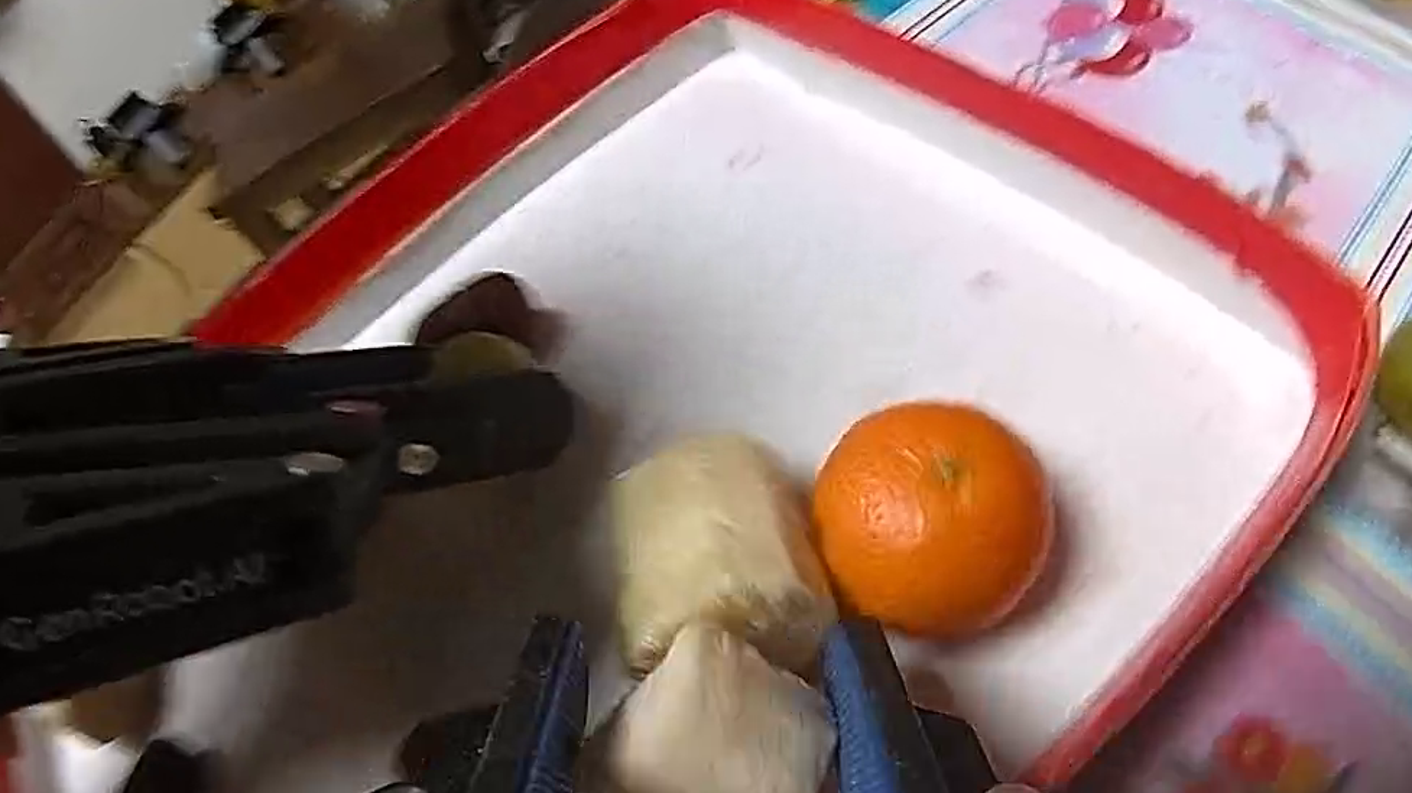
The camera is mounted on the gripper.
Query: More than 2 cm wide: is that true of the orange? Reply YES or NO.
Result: YES.
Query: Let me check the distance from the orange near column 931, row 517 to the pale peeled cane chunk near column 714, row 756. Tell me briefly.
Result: That's roughly 4.5 cm.
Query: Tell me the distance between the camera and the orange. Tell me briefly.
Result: It's about 12.2 cm away.
